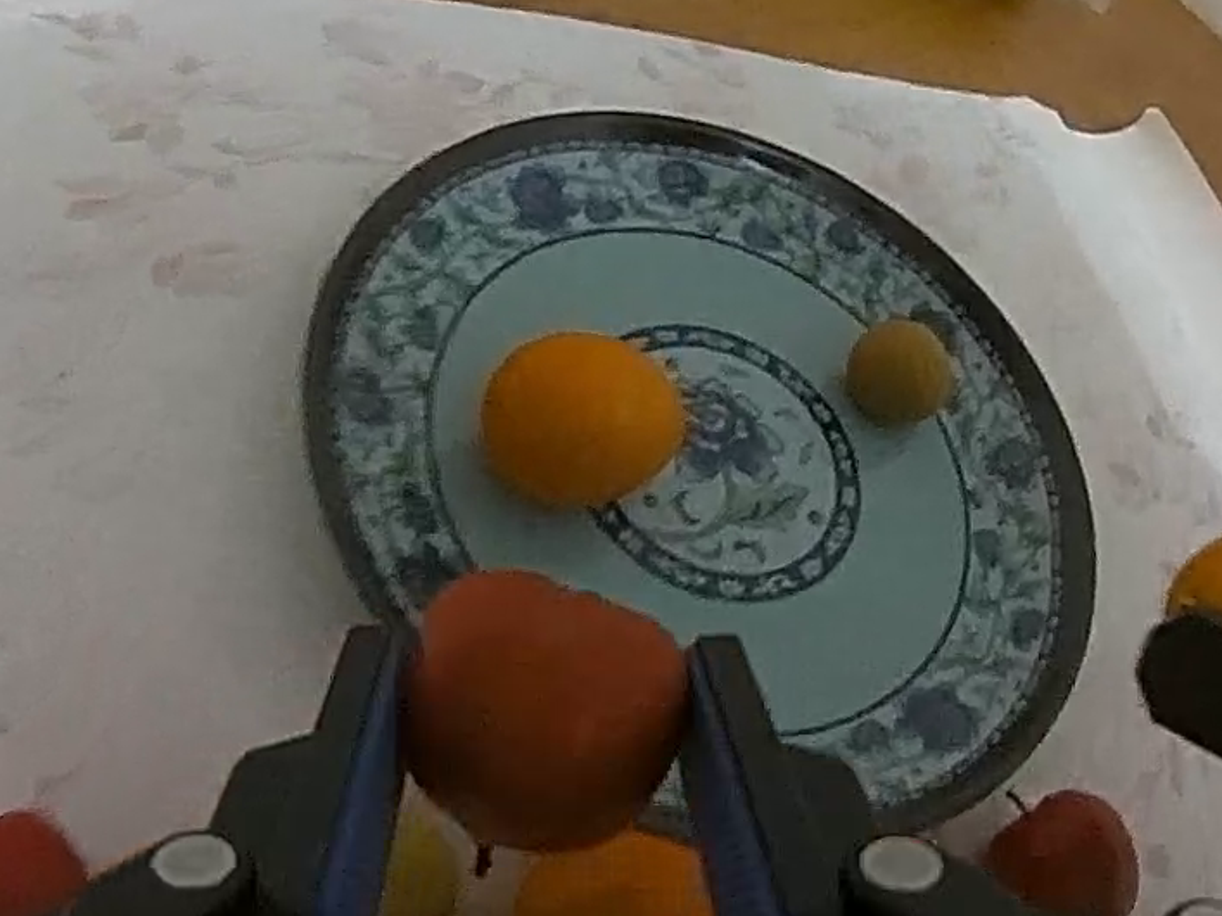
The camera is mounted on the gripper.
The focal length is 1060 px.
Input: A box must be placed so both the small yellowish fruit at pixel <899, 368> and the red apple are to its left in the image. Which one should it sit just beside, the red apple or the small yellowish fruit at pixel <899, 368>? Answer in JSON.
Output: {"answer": "the small yellowish fruit"}
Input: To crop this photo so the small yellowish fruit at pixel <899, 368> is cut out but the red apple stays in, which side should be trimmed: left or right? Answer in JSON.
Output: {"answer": "right"}
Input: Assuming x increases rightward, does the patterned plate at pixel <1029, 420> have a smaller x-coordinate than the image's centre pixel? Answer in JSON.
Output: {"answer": "no"}
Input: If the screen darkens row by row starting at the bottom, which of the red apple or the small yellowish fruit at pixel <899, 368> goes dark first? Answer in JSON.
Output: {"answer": "the red apple"}
